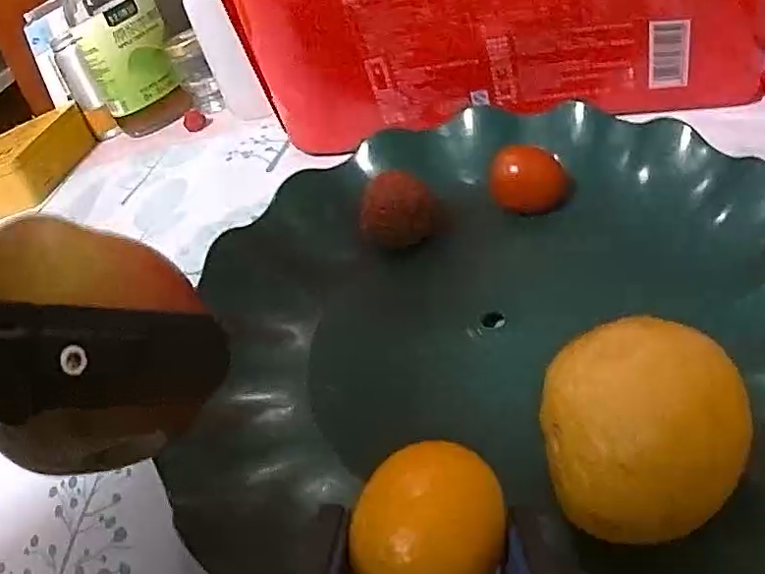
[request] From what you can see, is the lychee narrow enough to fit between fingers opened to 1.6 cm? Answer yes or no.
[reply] no
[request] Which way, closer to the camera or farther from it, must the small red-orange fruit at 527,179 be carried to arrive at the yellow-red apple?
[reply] closer
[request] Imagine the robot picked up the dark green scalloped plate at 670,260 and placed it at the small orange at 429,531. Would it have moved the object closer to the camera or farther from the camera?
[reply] closer
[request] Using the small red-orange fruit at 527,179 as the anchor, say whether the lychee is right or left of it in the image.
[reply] left
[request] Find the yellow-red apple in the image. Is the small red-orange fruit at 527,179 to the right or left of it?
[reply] right
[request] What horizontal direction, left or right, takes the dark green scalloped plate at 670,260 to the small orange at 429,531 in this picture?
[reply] left
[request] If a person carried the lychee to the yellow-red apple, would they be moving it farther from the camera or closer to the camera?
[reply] closer
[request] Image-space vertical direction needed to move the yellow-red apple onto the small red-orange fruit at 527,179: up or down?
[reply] up
